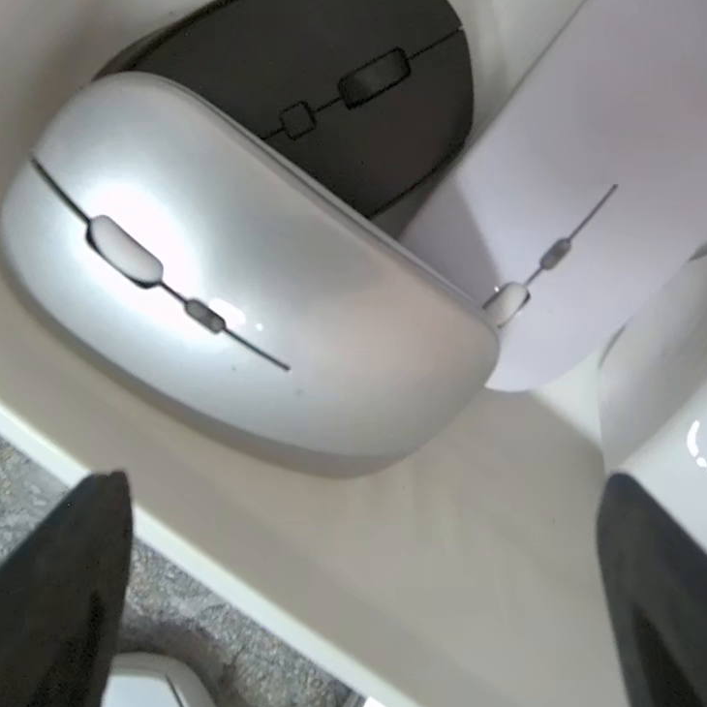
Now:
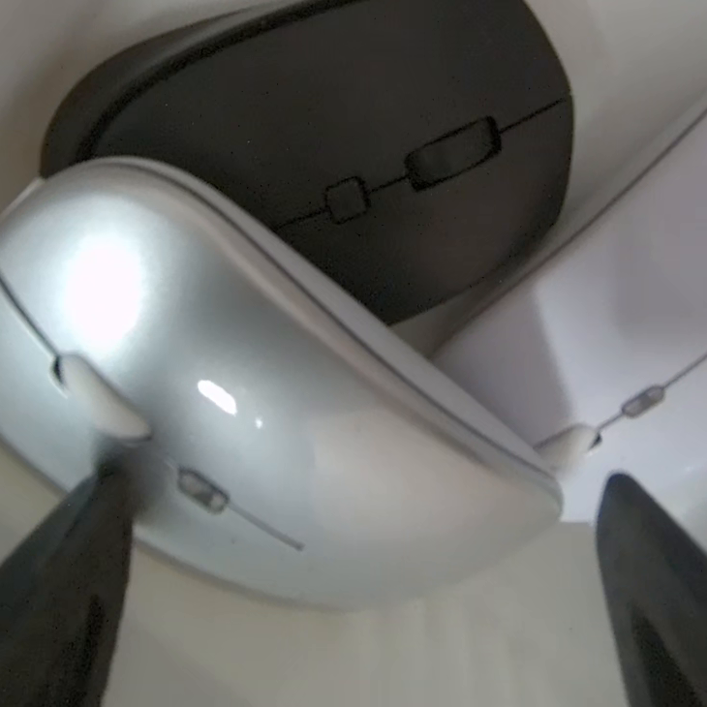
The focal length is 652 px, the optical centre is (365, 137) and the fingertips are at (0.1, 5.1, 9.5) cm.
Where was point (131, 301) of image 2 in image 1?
[145, 171]
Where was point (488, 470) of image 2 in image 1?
[435, 292]
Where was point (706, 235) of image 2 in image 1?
[580, 111]
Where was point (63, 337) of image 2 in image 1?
[93, 205]
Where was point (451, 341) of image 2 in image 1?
[402, 233]
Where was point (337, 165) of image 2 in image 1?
[288, 95]
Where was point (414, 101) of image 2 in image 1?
[340, 40]
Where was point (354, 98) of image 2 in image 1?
[293, 32]
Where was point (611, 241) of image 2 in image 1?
[509, 127]
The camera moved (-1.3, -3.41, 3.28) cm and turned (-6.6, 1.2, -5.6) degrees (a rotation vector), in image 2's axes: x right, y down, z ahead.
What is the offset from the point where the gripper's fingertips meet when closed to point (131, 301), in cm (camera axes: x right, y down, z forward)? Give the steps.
In image 1: (145, 171)
Lens distortion: small
Corrected for the turn = (145, 171) rotated by (6.6, -1.2, 5.6) degrees = (130, 73)
Parallax in y = 73 − 301 = -228 px
Pixels from centre = 73 − 137 = -64 px
Depth = (focal length × move down − pixels from centre × move ahead) ÷ parallax = (652 × (-3.41) − (-64) × 3.28) ÷ (-228) = (-2223.32 − (-209.92)) ÷ (-228) = -2013.4 ÷ (-228) = 8.8 cm
Right of the camera = (x − centre x) × depth ÷ focal length = (131 − 365) × 8.8 ÷ 652 = -3.2 cm
Down from the camera = (y − centre y) × depth ÷ focal length = (301 − 137) × 8.8 ÷ 652 = 2.2 cm
Offset = (right, down, depth) − fingertips = (-3.2, 2.2, 8.8) − (0.1, 5.1, 9.5) = (-3.3, -2.9, -0.7) cm
Is that point where the fingertips would close? no
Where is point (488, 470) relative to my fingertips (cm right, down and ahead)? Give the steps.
In image 1: (435, 292)
Lens distortion: small
Corrected for the turn = (435, 292) rotated by (6.6, -1.2, 5.6) degrees = (408, 220)
Parallax in y = 220 − 470 = -250 px
Pixels from centre = 220 − 137 = 83 px
Depth = (focal length × move down − pixels from centre × move ahead) ÷ parallax = (652 × (-3.41) − 83 × 3.28) ÷ (-250) = (-2223.32 − 272.24) ÷ (-250) = -2495.56 ÷ (-250) = 10.0 cm
Right of the camera ≈ 1.9 cm
Down from the camera ≈ 4.8 cm
Offset = (right, down, depth) − fingertips = (1.9, 4.8, 10.0) − (0.1, 5.1, 9.5) = (1.8, -0.3, 0.5) cm
Is that point where the fingertips would close? maybe
